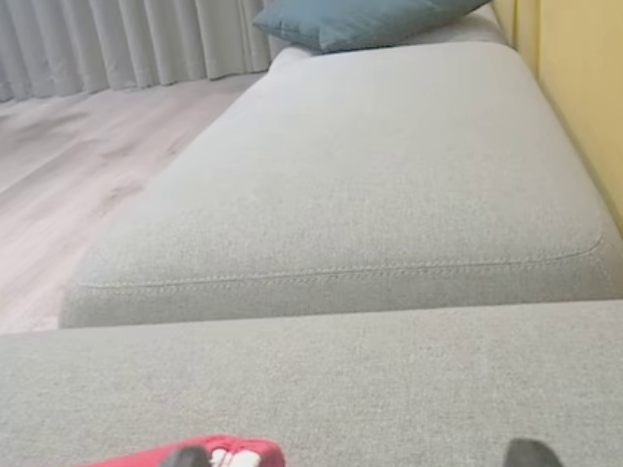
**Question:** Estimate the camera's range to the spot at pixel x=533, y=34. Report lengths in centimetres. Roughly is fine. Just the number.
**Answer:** 161

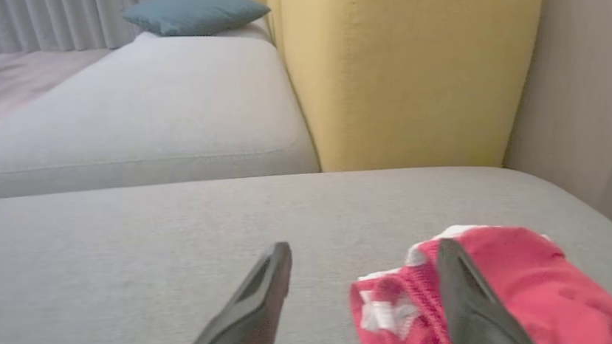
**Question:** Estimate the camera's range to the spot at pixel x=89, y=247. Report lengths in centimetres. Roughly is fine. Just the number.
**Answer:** 31

